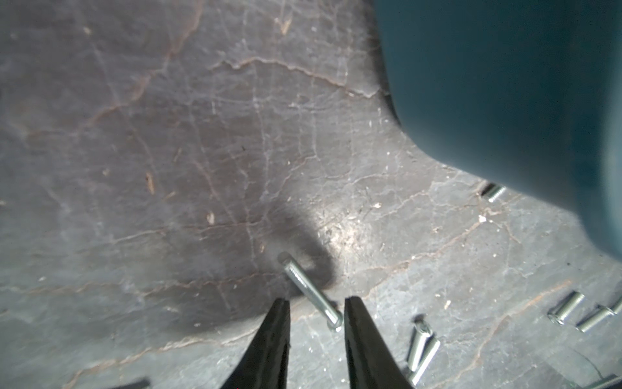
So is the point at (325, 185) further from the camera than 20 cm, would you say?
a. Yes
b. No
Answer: b. No
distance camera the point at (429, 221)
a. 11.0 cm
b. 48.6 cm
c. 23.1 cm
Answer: a. 11.0 cm
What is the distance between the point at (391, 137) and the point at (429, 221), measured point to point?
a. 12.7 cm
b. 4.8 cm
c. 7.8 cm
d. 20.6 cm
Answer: b. 4.8 cm
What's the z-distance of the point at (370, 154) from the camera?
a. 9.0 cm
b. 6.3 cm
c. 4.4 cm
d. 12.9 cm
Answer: a. 9.0 cm
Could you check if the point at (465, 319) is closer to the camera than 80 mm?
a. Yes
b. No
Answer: b. No
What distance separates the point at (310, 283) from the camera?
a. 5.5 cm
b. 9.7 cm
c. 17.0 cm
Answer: b. 9.7 cm
